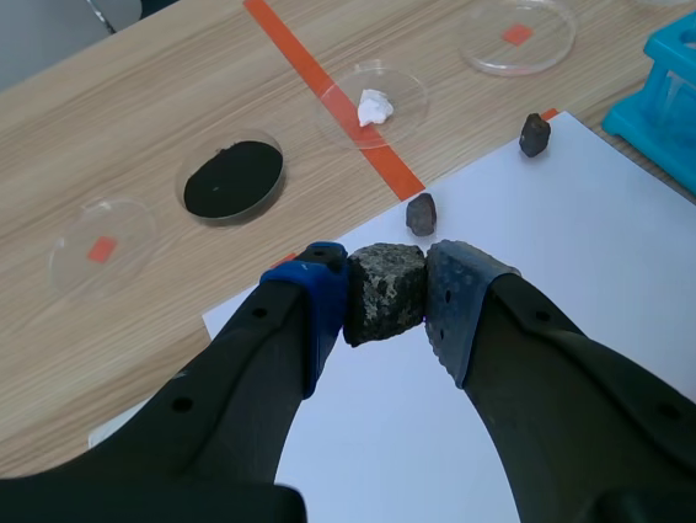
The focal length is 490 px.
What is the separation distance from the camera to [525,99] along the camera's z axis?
1.199ft

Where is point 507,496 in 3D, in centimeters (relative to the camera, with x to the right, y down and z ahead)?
(7.8, 11.5, 23.6)

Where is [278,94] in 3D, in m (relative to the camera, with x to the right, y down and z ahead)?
(-0.061, -0.146, 0.422)

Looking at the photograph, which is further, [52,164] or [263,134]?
[52,164]

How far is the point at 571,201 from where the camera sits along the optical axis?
0.31 meters

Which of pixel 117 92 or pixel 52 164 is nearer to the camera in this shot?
pixel 52 164

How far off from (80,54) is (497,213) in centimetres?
47.5

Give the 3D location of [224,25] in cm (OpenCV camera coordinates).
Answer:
(-12.6, -24.2, 49.2)

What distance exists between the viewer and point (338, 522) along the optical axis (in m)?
0.24

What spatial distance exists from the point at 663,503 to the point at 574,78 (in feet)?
1.24

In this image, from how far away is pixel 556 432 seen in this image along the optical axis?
90mm

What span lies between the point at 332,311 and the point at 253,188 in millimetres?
253

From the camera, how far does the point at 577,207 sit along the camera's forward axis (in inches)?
12.17

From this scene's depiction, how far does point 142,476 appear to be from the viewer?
6.4 cm

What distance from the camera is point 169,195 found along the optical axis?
1.261ft

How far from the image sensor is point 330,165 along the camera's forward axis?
1.209ft

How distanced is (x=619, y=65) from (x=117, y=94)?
0.44 m

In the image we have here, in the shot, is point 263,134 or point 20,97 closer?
point 263,134

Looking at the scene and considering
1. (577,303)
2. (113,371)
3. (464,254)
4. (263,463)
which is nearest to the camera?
(263,463)

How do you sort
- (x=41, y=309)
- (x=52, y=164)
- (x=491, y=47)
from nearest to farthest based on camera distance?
1. (x=41, y=309)
2. (x=491, y=47)
3. (x=52, y=164)

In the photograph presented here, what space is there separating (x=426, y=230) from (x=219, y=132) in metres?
0.21

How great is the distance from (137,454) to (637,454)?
0.237 ft

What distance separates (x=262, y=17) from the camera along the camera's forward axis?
48.6 cm
